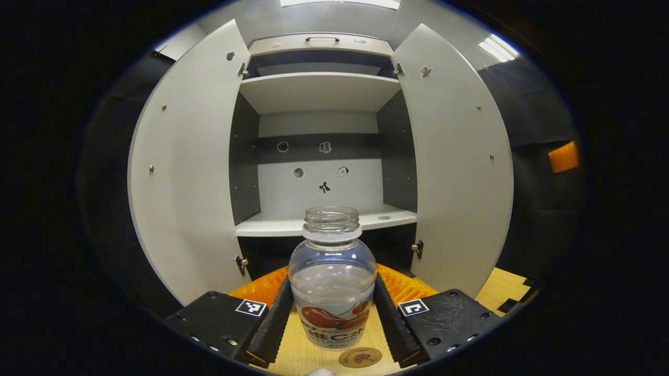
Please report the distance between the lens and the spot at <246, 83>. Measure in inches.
about 12.5 inches
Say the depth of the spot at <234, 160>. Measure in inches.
about 14.6 inches
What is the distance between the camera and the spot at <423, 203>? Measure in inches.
about 14.2 inches
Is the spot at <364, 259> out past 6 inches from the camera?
no
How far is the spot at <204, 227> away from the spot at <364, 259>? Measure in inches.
about 10.2 inches
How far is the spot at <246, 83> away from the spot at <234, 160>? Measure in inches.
about 9.9 inches
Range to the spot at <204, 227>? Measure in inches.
about 8.3 inches
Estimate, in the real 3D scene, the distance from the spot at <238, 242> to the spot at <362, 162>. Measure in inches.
about 20.3 inches
